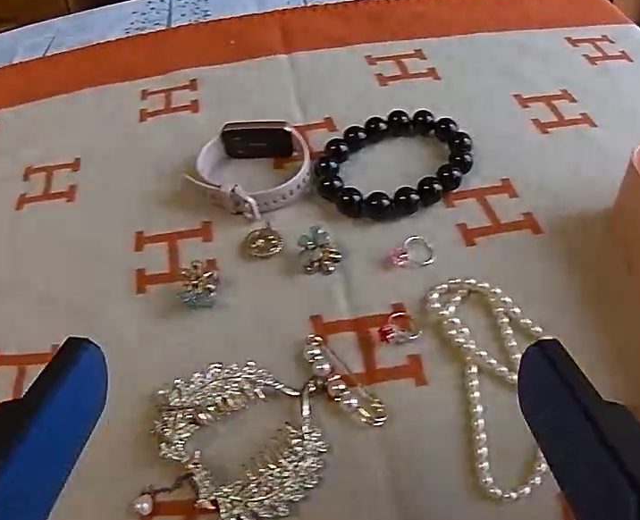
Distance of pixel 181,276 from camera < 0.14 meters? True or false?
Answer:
false
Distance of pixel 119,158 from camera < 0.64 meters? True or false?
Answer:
true
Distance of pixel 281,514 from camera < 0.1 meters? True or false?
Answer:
false
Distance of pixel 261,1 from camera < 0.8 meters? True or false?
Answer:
true
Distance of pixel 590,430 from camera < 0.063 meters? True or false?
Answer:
false
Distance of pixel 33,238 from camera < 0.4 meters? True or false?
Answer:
true
